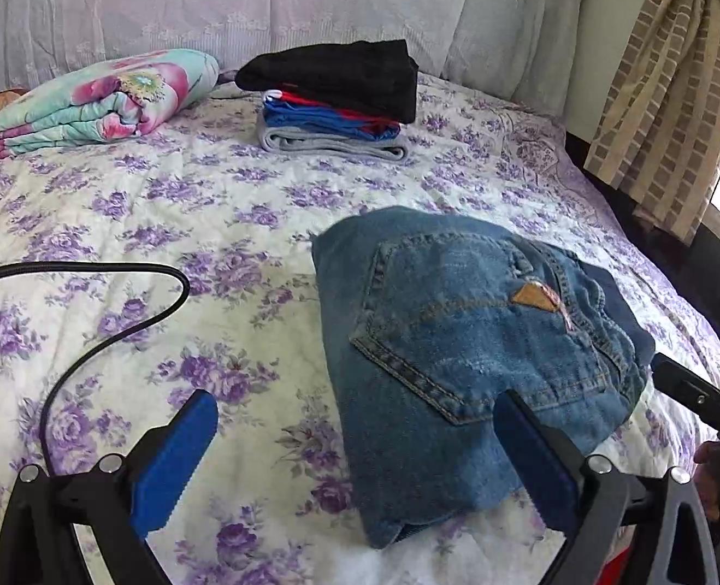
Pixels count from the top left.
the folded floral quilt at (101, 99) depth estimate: 339 mm
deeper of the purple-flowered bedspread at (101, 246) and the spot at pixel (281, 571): the purple-flowered bedspread at (101, 246)
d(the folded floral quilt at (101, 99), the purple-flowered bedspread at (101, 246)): 340 mm
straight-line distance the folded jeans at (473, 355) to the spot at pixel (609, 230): 681 mm
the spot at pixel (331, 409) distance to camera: 166 mm
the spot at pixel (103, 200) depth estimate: 253 mm
